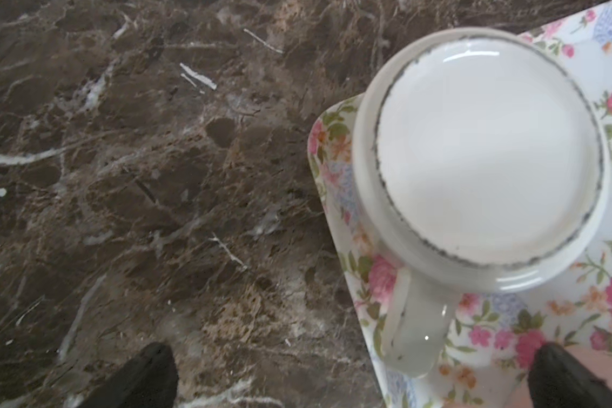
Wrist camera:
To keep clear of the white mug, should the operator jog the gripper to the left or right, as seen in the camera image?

left

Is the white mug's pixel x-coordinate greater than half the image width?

yes

